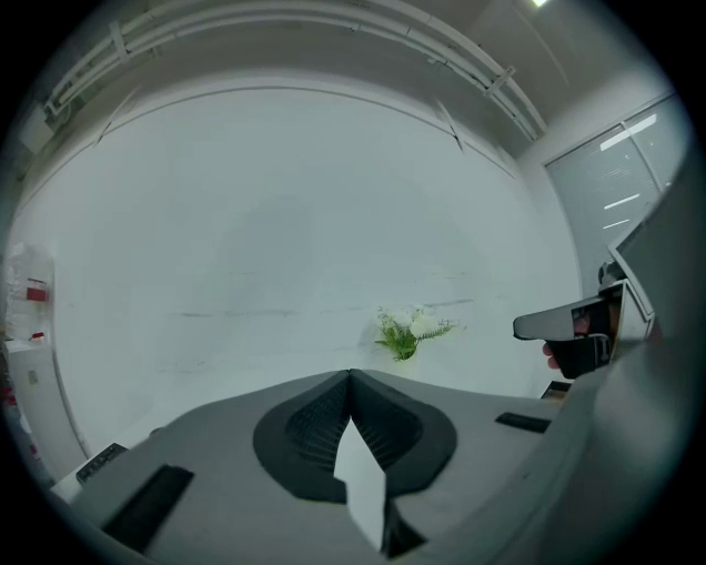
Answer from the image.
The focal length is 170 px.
How far is the spot at <310, 235> from the spot at <306, 210>, in mm? Digits only. -> 96
Which object has the greater depth, the spot at <404, 298> or the spot at <452, 160>? -> spot at <452, 160>
The spot at <310, 235> — depth, in mm? Digits only. -> 508
From the camera, how far is the spot at <452, 351>, in mm? Digits only. -> 575
Where along the depth axis is the spot at <233, 301>, counting from the camera, in mm? Digits only. -> 417
